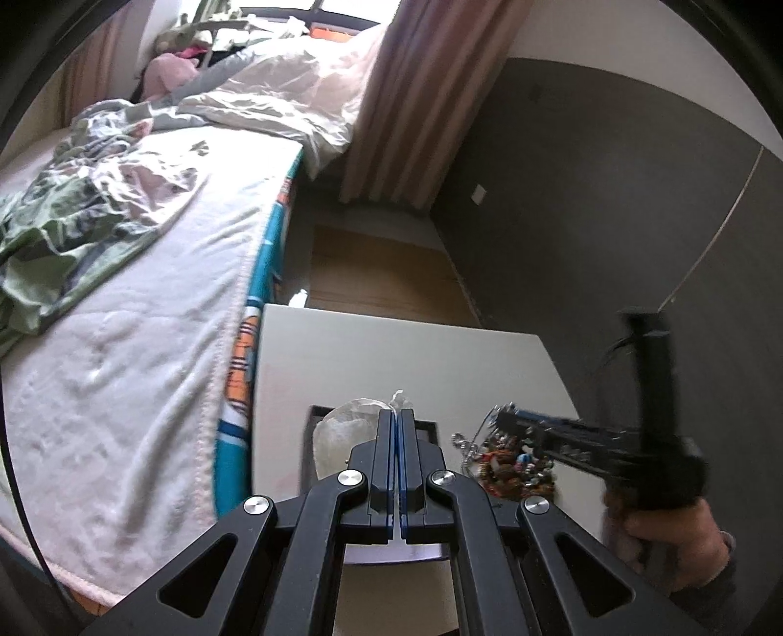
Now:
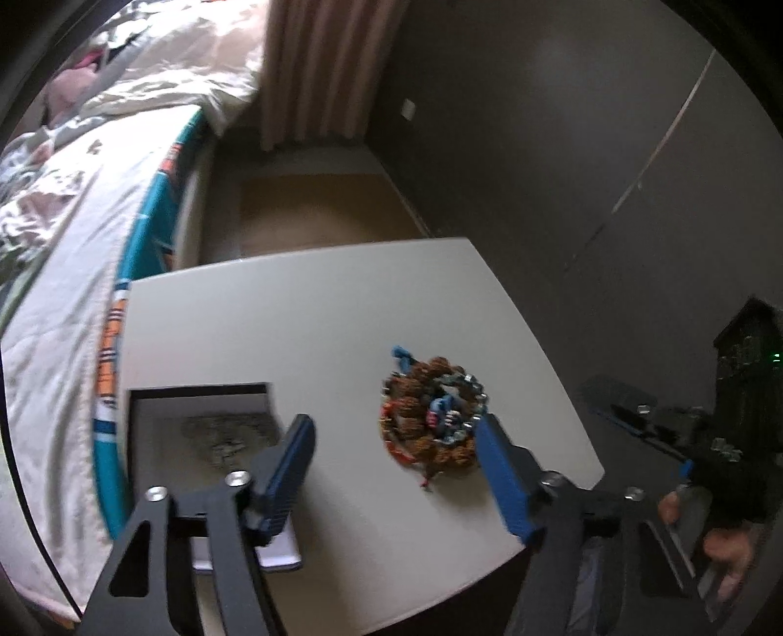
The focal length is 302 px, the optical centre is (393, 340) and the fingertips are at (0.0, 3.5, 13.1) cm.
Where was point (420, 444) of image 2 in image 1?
[510, 484]
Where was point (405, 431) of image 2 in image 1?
[500, 474]
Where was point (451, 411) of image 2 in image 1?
[530, 464]
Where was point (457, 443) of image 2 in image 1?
[532, 486]
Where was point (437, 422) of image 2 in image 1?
[522, 470]
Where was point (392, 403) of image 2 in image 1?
[491, 453]
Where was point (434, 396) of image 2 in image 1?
[519, 452]
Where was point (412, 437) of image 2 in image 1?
[504, 478]
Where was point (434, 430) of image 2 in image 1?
[520, 475]
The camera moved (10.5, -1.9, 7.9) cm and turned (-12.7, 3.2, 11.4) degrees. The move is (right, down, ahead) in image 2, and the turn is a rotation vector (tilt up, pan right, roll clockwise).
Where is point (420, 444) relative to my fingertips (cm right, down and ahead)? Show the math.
Same point in image 1: (510, 484)
Lens distortion: too large to triangulate
Depth by eye ≈ 21.3 cm
Right of the camera ≈ 2.0 cm
Down from the camera ≈ 7.7 cm
From the fingertips = (right, down, depth) - fingertips = (2.0, 7.7, 21.3) - (0.0, 3.5, 13.1) = (2.0, 4.2, 8.2) cm
Would closing now pinch that exact spot? no
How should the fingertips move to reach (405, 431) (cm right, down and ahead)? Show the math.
Same point in image 1: (500, 474)
Lens distortion: too large to triangulate
Depth by eye ≈ 22.0 cm
Right of the camera ≈ 0.9 cm
Down from the camera ≈ 6.9 cm
From the fingertips = (right, down, depth) - fingertips = (0.9, 6.9, 22.0) - (0.0, 3.5, 13.1) = (0.9, 3.4, 8.9) cm
Would closing now pinch that exact spot? no
